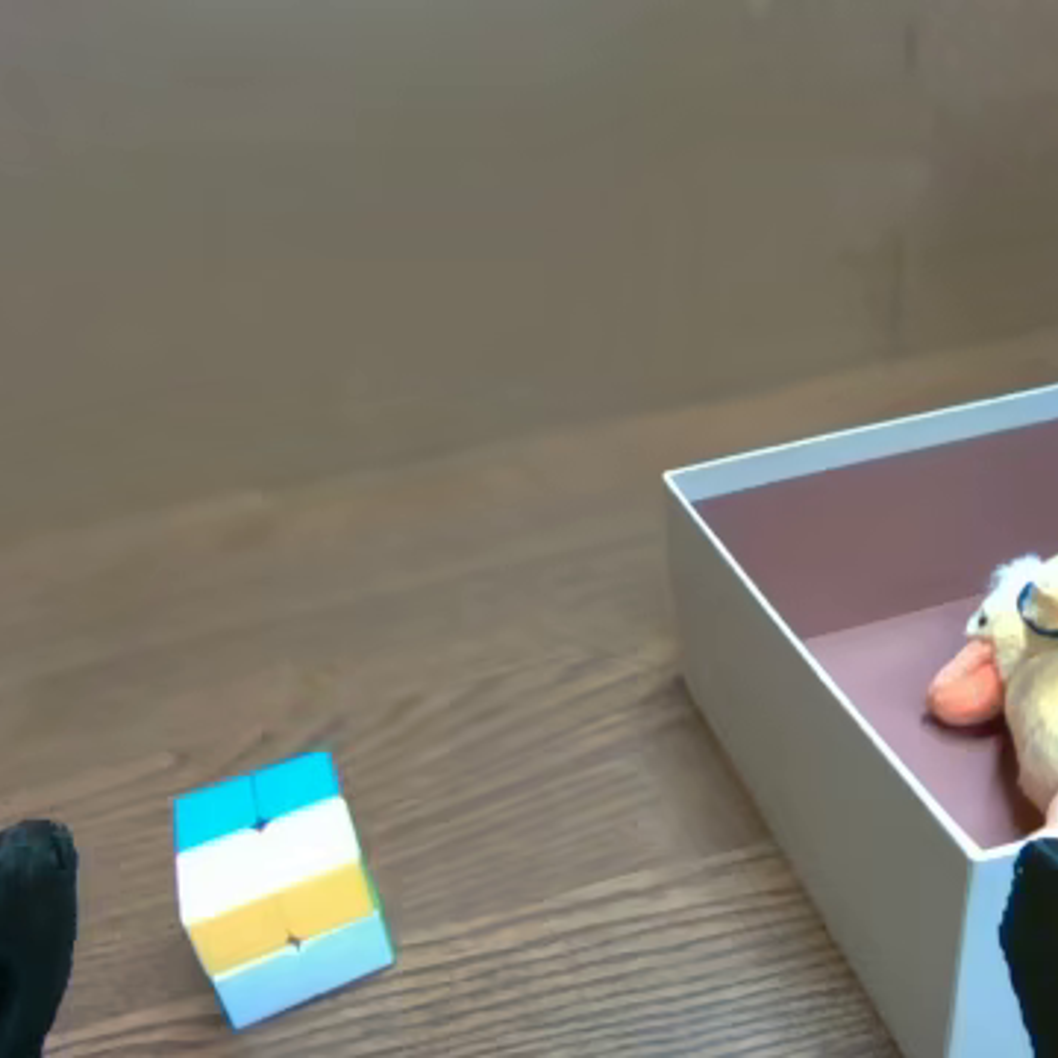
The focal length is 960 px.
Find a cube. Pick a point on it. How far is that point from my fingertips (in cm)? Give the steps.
Where the fingertips would meet: at (538, 870), depth ≈ 9.5 cm
Cube: at (280, 906), depth ≈ 26.0 cm
Forward = object depth - fingertip depth = 26.0 - 9.5 = 16.5 cm
Right of the fingertips ≈ -7.2 cm
Down from the fingertips ≈ 6.8 cm
Distance = √(forward² + right² + down²) = √(16.5² + (-7.2)² + 6.8²) = 19.2 cm
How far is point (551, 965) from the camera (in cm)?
28.2
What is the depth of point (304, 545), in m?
0.535
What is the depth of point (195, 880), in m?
0.262
